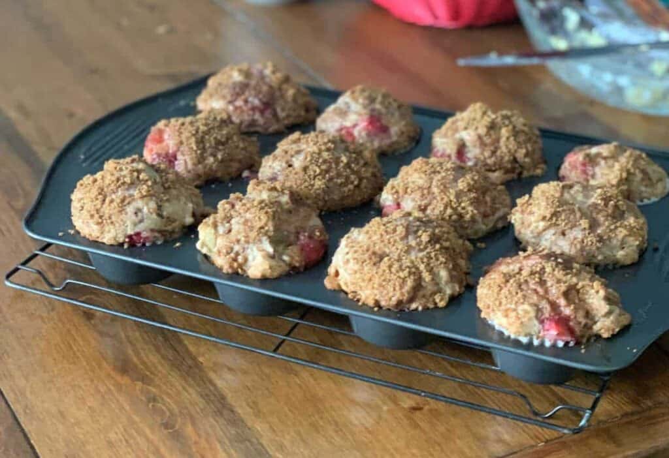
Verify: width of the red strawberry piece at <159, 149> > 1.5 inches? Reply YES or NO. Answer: NO
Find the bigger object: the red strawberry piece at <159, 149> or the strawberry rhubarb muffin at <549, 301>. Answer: the strawberry rhubarb muffin
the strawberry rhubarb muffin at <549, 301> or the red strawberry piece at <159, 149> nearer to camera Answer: the strawberry rhubarb muffin
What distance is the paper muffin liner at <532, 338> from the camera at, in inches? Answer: 28 inches
